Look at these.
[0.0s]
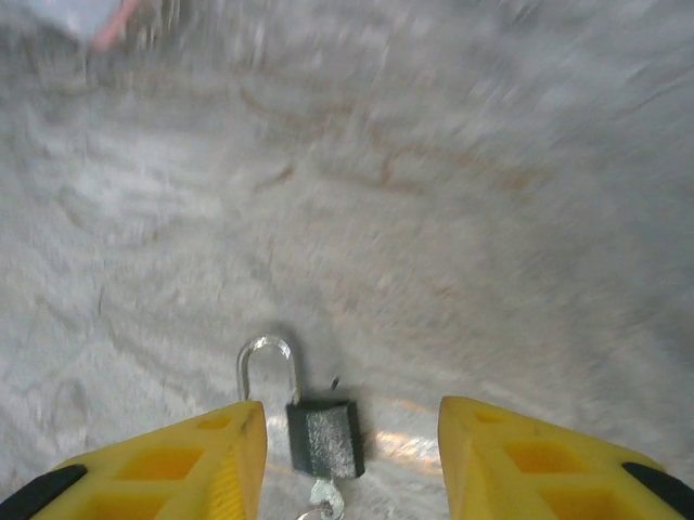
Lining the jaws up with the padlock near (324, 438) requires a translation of 0.010 metres to the left and 0.063 metres down.
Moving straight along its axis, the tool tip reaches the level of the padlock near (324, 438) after 0.052 metres.
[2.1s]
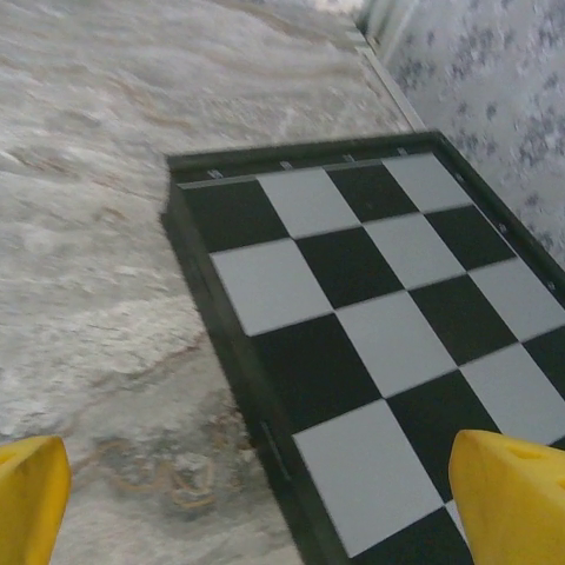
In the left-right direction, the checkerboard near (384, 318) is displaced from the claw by 0.054 metres to the right.
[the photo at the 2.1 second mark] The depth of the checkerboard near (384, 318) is 0.194 metres.
